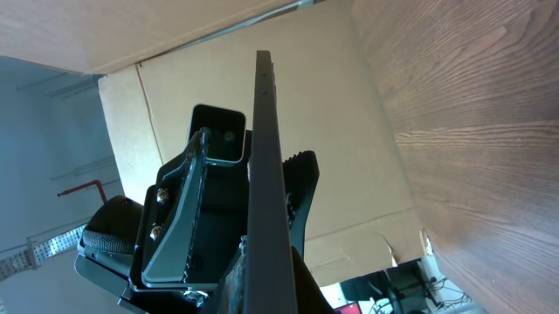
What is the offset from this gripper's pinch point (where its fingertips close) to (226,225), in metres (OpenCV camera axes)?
(-0.032, 0.010, 0.089)

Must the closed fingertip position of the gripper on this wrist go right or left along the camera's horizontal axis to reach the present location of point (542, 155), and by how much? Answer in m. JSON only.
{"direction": "right", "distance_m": 0.331}

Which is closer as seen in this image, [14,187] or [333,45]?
[333,45]

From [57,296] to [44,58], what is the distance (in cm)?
249.8

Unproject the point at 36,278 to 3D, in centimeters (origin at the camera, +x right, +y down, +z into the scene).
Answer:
(-194.0, 99.2, 226.5)

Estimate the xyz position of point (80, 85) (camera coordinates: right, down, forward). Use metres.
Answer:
(-1.739, -0.627, 2.491)

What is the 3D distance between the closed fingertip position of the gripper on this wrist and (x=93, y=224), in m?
0.192

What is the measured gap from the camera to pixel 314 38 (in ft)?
2.657

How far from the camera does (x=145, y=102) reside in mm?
835

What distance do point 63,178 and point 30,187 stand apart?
0.261 meters

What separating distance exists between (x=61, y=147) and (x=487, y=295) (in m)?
3.090

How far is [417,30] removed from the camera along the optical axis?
1.701 ft

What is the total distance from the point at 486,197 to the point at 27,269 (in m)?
3.105

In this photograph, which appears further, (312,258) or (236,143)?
(312,258)

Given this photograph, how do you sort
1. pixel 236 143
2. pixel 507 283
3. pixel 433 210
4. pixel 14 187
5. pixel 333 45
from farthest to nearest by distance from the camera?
pixel 14 187, pixel 333 45, pixel 433 210, pixel 507 283, pixel 236 143

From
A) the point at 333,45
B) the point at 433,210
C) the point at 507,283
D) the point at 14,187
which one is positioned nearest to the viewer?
the point at 507,283

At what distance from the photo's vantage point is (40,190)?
2498 millimetres

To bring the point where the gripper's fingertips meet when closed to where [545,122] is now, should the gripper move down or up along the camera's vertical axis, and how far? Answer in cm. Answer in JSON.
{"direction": "up", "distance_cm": 7.4}

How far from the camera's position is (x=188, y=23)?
685mm

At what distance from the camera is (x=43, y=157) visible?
2505 mm

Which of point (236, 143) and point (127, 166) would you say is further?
point (127, 166)

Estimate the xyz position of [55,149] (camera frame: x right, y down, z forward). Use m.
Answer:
(-1.988, -0.055, 2.520)

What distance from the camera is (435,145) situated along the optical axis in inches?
23.49

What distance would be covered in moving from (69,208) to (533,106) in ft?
10.414

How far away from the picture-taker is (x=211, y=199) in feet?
0.605

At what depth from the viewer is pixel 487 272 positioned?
568 millimetres

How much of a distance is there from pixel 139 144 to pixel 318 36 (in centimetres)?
61.5
